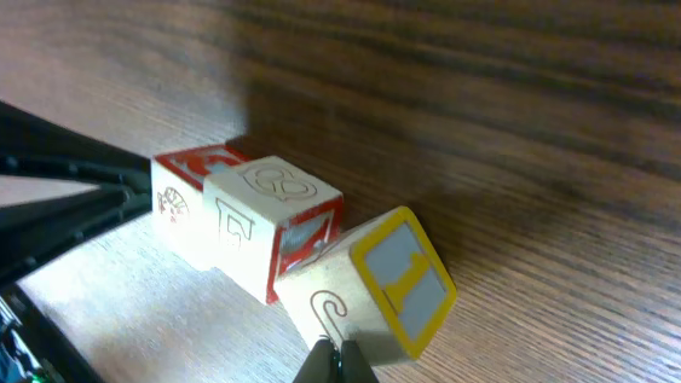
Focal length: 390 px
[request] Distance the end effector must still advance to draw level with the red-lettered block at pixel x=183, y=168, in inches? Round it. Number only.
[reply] 2
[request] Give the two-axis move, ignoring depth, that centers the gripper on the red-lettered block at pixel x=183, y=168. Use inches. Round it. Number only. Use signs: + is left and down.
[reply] [2, -1]
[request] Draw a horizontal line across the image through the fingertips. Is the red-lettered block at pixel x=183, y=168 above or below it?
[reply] above
